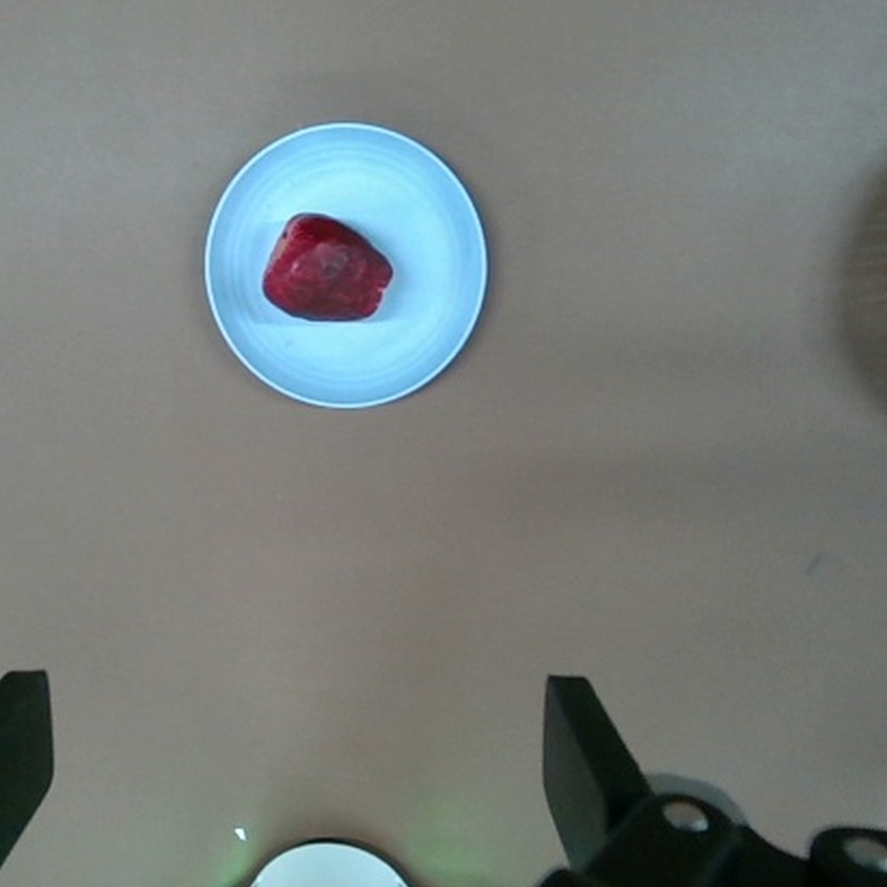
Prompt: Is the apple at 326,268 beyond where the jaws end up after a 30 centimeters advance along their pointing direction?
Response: yes

